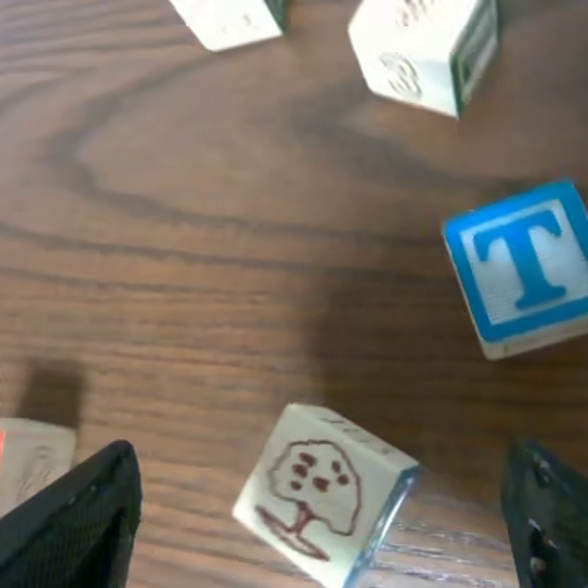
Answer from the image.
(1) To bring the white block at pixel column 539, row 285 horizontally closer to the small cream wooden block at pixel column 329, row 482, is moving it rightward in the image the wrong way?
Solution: yes
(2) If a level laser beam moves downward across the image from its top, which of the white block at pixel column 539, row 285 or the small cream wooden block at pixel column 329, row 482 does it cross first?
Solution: the white block
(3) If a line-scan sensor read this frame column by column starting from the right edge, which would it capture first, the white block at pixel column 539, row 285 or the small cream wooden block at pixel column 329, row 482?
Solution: the white block
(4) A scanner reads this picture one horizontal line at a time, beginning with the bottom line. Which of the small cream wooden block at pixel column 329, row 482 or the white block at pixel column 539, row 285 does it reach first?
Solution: the small cream wooden block
